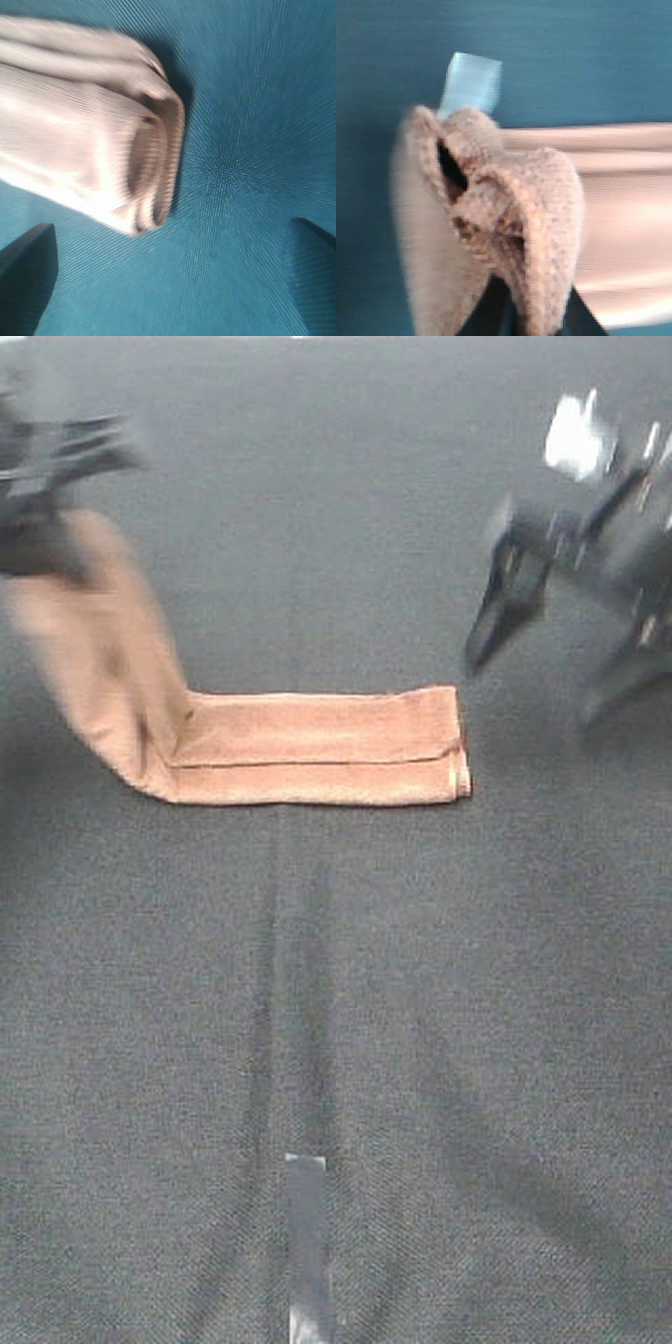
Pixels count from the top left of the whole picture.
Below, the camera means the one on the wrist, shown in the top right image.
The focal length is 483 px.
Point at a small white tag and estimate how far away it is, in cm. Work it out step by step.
Location: (471, 85)
Edges: (444, 83), (498, 95)
Size in pixels = sqrt((498 - 444)^2 + (95 - 83)^2) = 55 px
Physical size ≈ 2.8 cm
Distance = focal length * physical size / size in pixels = 483 * 2.8 / 55 = 24.6 cm
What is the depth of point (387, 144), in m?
0.230
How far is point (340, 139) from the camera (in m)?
0.222
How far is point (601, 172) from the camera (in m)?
0.268
